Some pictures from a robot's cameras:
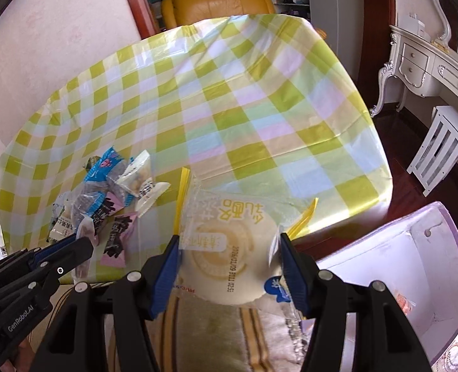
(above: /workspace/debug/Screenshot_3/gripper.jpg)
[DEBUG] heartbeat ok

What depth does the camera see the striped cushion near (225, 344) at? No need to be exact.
106 millimetres.
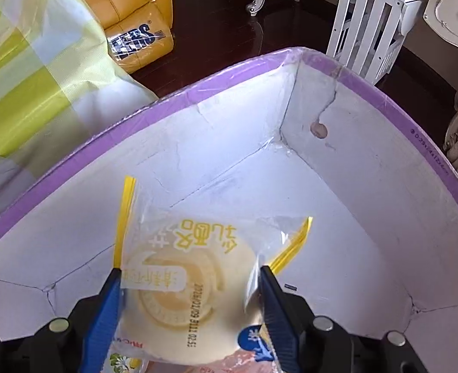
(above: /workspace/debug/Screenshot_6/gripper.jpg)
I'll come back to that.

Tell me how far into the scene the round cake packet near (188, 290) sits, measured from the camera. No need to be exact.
92 millimetres.
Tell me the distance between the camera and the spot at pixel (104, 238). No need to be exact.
202 millimetres.
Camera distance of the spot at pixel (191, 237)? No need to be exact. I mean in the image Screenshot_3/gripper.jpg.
100 millimetres.
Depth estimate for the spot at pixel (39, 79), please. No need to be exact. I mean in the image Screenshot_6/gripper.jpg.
129 millimetres.
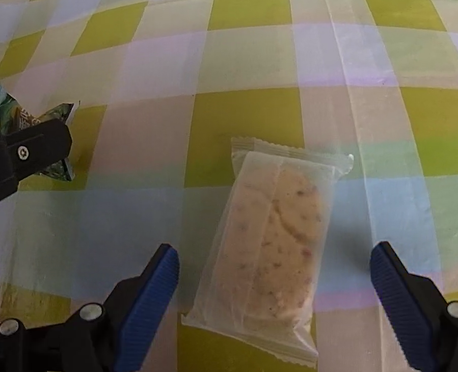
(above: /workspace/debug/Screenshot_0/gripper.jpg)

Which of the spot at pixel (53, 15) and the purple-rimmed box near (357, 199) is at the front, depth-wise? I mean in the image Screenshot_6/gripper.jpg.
The spot at pixel (53, 15).
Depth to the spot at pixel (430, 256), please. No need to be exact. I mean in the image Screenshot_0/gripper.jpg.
112 millimetres.
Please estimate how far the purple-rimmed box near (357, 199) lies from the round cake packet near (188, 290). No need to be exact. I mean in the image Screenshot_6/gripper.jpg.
191 millimetres.
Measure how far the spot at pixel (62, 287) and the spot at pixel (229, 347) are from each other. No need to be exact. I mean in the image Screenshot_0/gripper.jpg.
87 millimetres.
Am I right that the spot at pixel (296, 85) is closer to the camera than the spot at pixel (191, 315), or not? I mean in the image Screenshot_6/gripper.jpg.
Nope.
